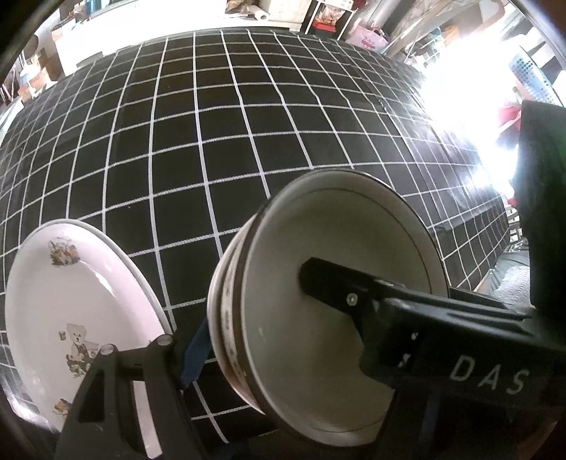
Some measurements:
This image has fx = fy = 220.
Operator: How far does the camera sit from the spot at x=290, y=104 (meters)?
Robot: 0.217 meters
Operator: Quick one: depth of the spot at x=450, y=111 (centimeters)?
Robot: 41.9 centimeters
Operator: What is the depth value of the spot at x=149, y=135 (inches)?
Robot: 6.4 inches
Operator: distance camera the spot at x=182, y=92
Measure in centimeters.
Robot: 18.6 centimeters
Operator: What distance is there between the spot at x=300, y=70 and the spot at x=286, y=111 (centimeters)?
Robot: 11.4 centimeters
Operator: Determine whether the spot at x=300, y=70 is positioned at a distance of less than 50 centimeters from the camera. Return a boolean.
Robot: true
